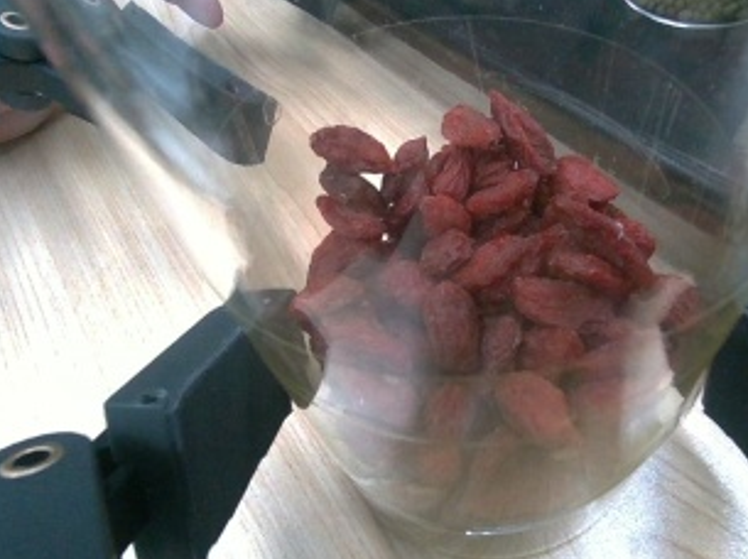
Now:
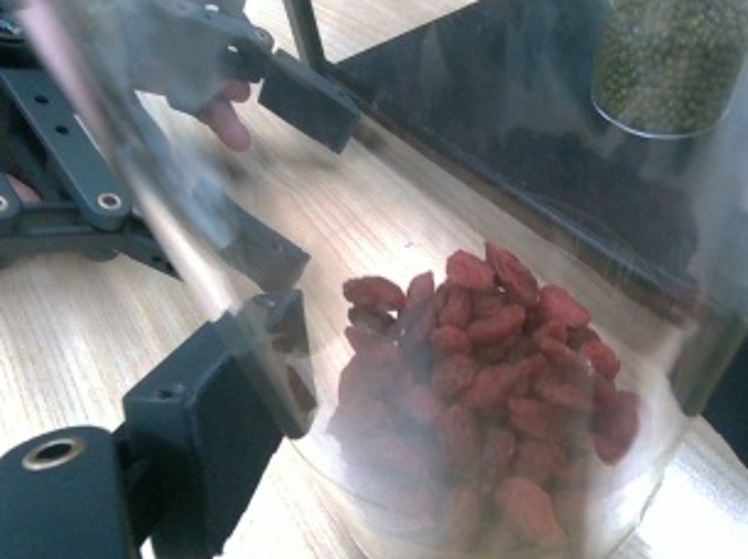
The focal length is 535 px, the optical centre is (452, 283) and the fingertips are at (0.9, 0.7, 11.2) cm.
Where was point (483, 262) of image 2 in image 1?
[487, 117]
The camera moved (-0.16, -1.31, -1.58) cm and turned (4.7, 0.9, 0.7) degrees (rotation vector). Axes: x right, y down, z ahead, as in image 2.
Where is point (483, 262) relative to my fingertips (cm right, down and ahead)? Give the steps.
Match in image 1: (487, 117)
Lens distortion: small
Corrected for the turn = (487, 117) rotated by (-4.7, -0.9, -0.7) degrees = (476, 164)
Parallax in y = 164 - 262 = -98 px
Pixels from centre = 164 - 283 = -119 px
Depth = (focal length * move down - pixels from centre * move ahead) / parallax = (535 * (-1.31) - (-119) * (-1.58)) / (-98) = (-700.85 - 188.02) / (-98) = -888.87 / (-98) = 9.1 cm
Right of the camera = (x - centre x) * depth / focal length = (483 - 452) * 9.1 / 535 = 0.5 cm
Down from the camera = (y - centre y) * depth / focal length = (262 - 283) * 9.1 / 535 = -0.4 cm
From the fingertips = (right, down, depth) - fingertips = (0.5, -0.4, 9.1) - (0.9, 0.7, 11.2) = (-0.4, -1.1, -2.1) cm
Between the fingers? maybe
